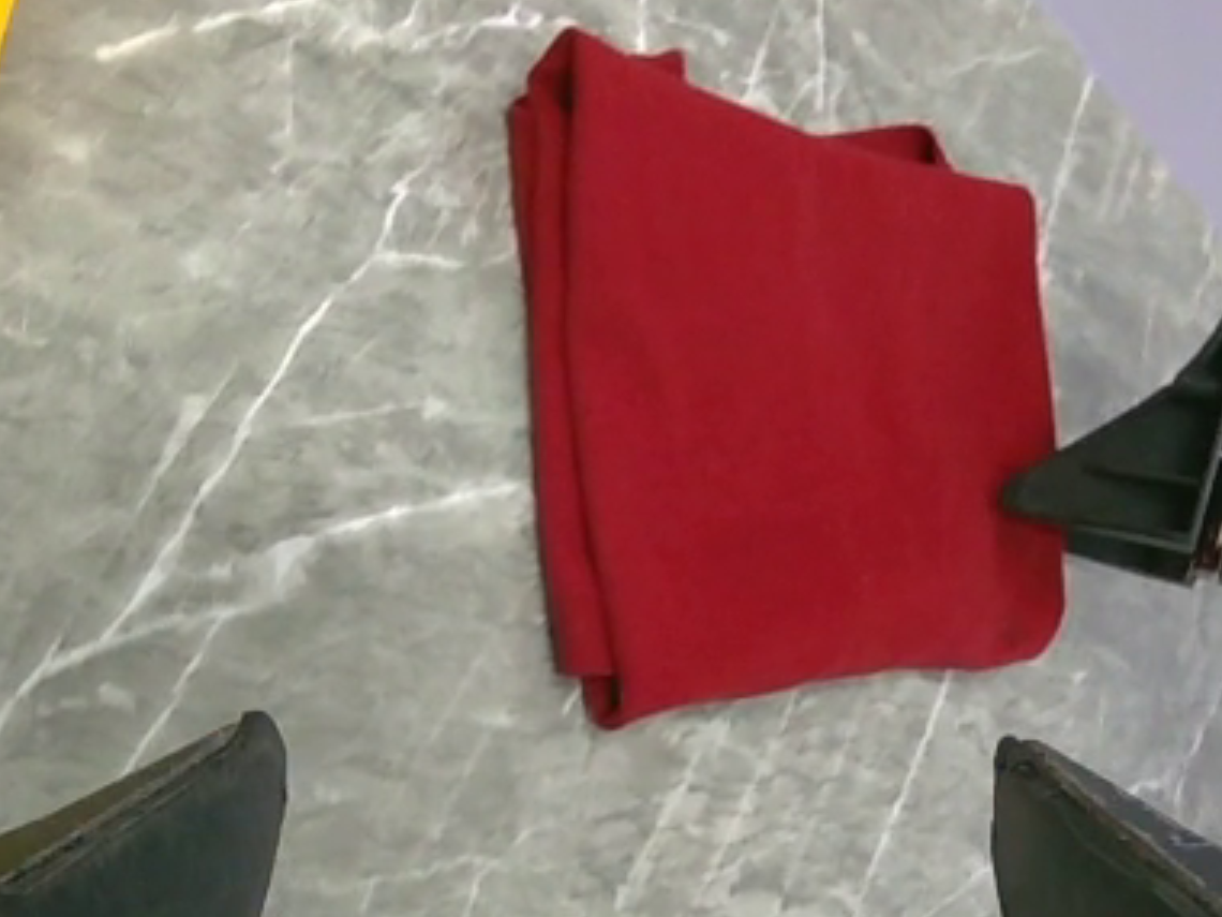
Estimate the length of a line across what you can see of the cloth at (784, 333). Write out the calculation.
Actual size ≈ 20.2 cm
Edge pixels: (769, 122), (811, 680)
Apparent size = √((811 − 769)² + (680 − 122)²) = 560 px
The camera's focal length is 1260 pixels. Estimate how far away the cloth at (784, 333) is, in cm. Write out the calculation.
Distance = focal length × actual size ÷ apparent size = 1260 × 20.2 ÷ 560 = 45.5 cm
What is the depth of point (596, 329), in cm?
39.0
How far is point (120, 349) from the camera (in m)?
0.301
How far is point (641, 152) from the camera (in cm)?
41.0
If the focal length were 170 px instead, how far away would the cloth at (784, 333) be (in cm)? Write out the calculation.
Distance = focal length × actual size ÷ apparent size = 170 × 20.2 ÷ 560 = 6.1 cm
